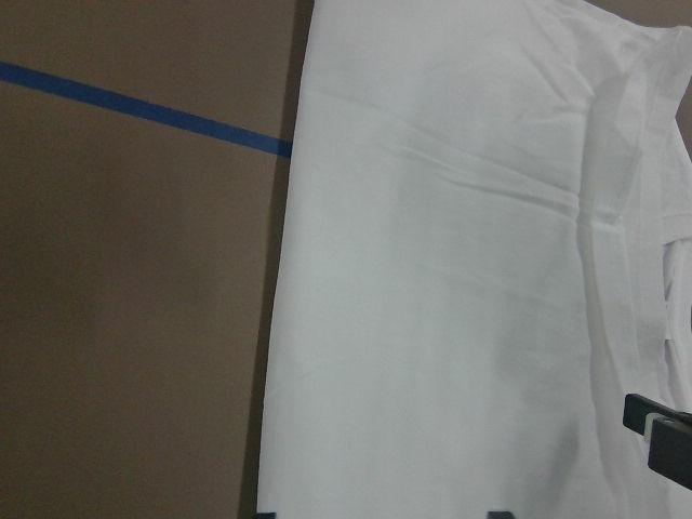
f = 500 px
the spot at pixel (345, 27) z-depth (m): 0.327
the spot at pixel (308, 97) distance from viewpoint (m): 0.308
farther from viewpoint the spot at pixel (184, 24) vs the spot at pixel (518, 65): spot at pixel (518, 65)
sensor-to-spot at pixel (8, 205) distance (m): 0.246
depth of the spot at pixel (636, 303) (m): 0.385
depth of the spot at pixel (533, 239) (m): 0.359
